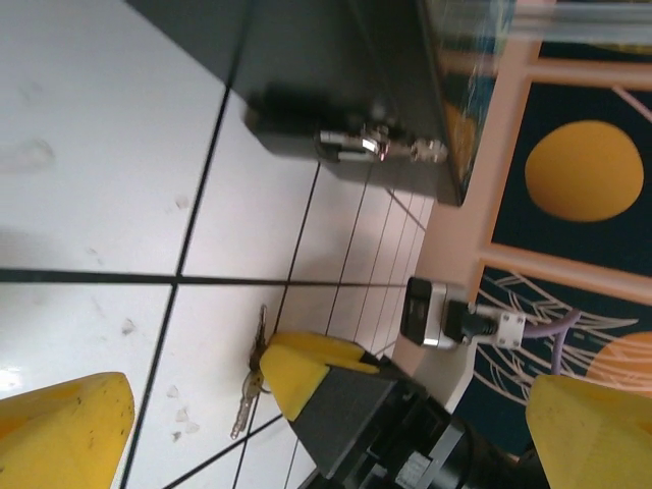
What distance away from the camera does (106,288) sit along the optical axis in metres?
0.129

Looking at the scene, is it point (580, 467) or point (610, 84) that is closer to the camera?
point (580, 467)

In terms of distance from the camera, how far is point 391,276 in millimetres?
540

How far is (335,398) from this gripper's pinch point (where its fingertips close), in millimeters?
117

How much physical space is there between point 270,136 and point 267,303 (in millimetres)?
102

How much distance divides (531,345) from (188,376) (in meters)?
0.669

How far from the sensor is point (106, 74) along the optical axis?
11.2 cm

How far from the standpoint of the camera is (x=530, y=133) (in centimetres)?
72.1

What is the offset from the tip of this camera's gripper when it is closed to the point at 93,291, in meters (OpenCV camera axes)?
(-0.074, -0.020, 0.031)

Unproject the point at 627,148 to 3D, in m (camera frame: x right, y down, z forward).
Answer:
(0.512, -0.167, 0.674)

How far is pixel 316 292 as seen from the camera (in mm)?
300

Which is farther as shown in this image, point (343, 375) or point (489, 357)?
point (489, 357)

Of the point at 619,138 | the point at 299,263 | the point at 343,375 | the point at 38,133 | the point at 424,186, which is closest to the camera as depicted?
the point at 38,133

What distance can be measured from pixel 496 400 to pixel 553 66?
1.982 feet

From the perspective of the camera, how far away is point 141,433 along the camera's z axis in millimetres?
161

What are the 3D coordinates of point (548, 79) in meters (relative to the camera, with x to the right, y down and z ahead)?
(0.404, -0.301, 0.719)

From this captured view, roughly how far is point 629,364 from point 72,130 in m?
0.807

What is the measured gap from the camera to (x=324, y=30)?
0.096 meters

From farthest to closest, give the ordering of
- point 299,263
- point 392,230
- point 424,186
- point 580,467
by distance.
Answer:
1. point 392,230
2. point 299,263
3. point 424,186
4. point 580,467

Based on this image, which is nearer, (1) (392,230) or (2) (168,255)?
(2) (168,255)

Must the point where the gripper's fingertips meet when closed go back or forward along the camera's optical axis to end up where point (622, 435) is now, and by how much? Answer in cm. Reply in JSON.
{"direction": "back", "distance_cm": 2.8}

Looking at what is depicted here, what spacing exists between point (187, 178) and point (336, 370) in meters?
0.117

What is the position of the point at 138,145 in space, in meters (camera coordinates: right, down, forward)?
(-0.059, -0.032, 0.127)

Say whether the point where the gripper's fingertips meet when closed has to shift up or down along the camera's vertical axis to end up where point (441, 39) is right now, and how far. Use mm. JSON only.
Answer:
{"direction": "up", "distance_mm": 84}

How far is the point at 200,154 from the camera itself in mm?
153

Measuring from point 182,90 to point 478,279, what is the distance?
0.687m

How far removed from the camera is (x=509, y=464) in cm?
23.5
